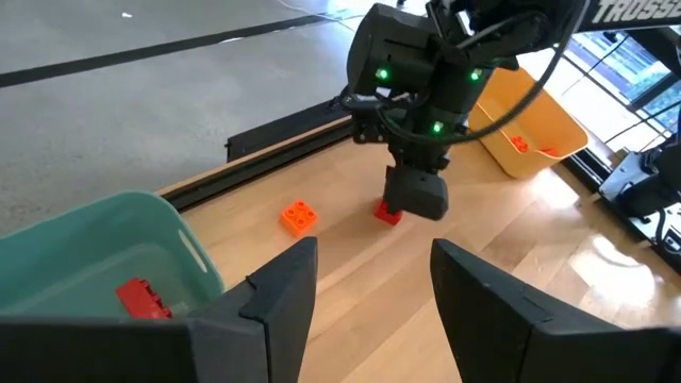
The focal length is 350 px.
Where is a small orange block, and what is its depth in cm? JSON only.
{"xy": [299, 216], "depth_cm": 40.7}
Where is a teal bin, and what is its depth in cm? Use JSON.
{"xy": [119, 239], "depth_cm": 32.9}
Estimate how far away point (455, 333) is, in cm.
8.7
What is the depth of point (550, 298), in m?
0.068
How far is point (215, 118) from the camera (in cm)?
155.5
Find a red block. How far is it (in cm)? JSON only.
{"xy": [140, 301], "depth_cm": 29.7}
